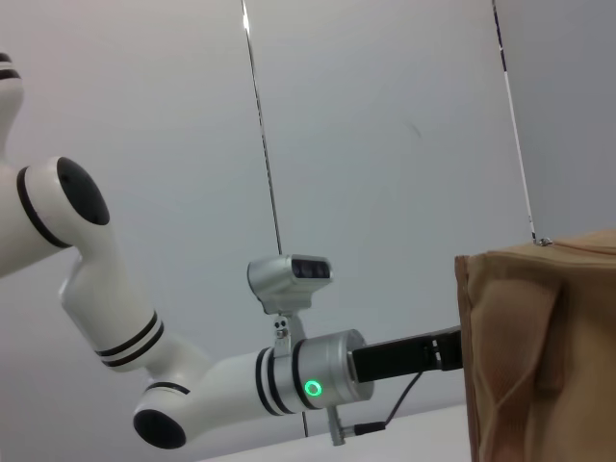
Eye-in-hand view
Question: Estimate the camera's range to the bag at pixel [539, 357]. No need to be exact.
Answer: 304 mm

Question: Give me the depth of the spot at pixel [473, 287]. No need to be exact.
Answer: 374 mm

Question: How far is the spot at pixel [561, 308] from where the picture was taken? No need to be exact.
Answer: 302 mm

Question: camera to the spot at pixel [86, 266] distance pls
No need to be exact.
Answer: 481 mm

